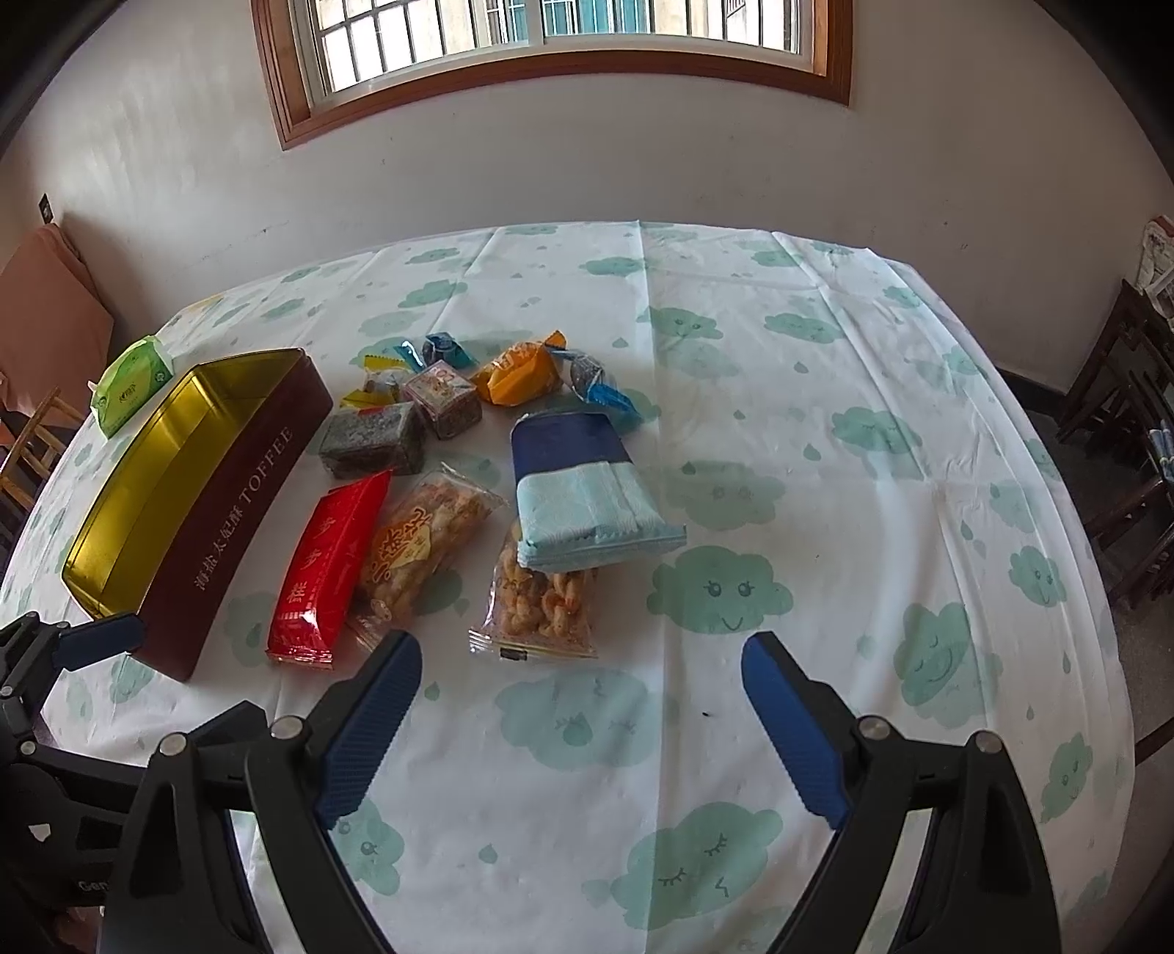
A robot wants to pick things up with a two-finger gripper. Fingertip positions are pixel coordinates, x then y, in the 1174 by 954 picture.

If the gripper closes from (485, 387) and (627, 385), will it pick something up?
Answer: Yes

